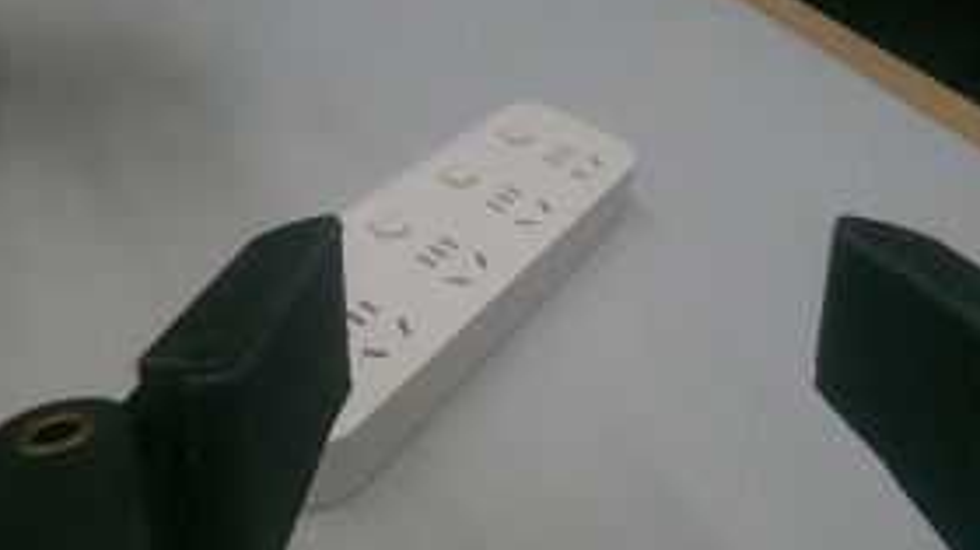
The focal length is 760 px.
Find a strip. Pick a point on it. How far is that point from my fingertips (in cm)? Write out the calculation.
Where the fingertips would meet: at (559, 261), depth ≈ 11.2 cm
Strip: at (477, 253), depth ≈ 27.4 cm
Forward = object depth - fingertip depth = 27.4 - 11.2 = 16.2 cm
Right of the fingertips ≈ -1.7 cm
Down from the fingertips ≈ 0.7 cm
Total distance = √(forward² + right² + down²) = √(16.2² + (-1.7)² + 0.7²) = 16.3 cm
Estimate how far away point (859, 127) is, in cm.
45.8
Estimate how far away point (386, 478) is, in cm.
23.6
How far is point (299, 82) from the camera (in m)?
0.415
